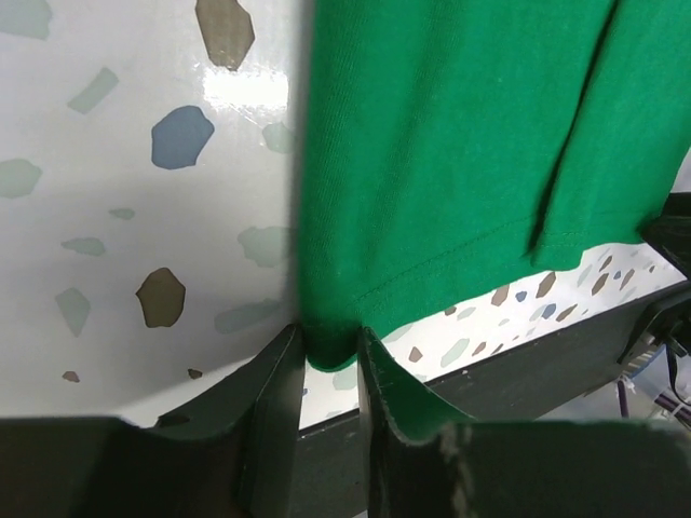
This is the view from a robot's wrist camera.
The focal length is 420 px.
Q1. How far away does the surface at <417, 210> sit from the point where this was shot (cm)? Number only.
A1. 14.0

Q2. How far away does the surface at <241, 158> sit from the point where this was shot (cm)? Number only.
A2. 10.3

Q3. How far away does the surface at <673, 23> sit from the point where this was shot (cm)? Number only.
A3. 15.4

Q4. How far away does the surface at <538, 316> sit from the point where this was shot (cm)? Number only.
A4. 25.6

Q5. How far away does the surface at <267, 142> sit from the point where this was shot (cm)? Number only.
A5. 10.4

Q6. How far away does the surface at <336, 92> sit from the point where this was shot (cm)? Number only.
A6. 10.0

